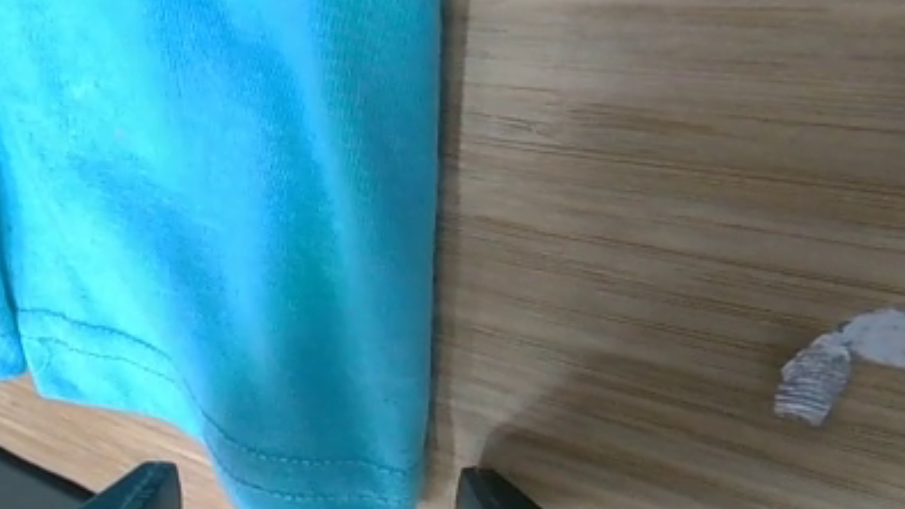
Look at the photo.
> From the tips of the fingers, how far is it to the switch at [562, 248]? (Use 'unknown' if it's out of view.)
unknown
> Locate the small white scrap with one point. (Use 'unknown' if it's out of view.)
[903, 340]
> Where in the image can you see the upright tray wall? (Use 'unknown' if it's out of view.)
unknown
